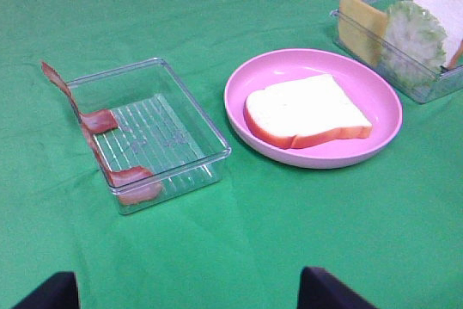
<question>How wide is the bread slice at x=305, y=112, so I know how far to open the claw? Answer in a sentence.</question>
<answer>The bread slice at x=305, y=112 measures 133 mm across.</answer>
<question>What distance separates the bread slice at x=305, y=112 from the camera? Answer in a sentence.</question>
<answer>The depth of the bread slice at x=305, y=112 is 507 mm.</answer>
